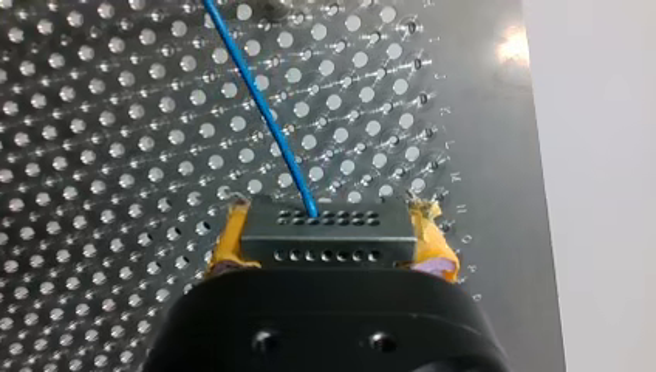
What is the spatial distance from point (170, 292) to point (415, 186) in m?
0.194

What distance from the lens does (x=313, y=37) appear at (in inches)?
11.68

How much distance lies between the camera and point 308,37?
0.974 ft

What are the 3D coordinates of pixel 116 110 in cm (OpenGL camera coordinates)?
(-14.4, 6.0, -31.7)

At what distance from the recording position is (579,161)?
0.314 m

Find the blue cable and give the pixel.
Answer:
[263, 110]

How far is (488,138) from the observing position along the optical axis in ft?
0.987

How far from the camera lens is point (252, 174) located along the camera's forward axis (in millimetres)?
321

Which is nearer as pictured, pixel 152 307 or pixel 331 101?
pixel 331 101

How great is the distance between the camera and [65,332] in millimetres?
356

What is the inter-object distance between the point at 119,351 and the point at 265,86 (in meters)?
0.232

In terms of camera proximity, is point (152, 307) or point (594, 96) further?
point (152, 307)

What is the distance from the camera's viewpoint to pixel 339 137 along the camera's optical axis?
30.9 centimetres

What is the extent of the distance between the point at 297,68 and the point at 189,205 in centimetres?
12.1

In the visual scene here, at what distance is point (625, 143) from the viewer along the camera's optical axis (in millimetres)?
311

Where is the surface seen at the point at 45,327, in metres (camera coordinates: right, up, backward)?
(-0.214, -0.097, -0.353)

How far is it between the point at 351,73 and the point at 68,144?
199mm

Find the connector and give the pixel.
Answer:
(325, 231)
